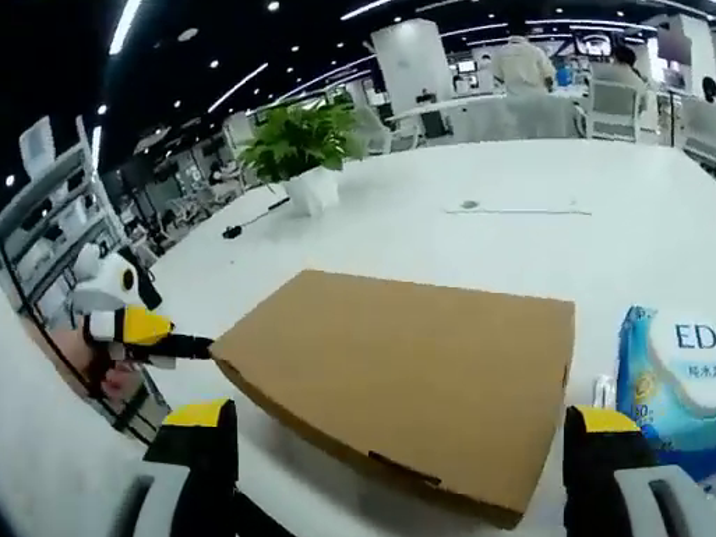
> What distance is the point at column 275, row 117 from the camera at?
approximately 26.8 in
> Camera-to-point at column 525, row 278 range?
approximately 13.2 in
> If I'm looking through this camera, how far away is the point at column 533, row 209?
approximately 18.2 in
> Let me know the depth of the point at column 228, row 366.
approximately 9.6 in
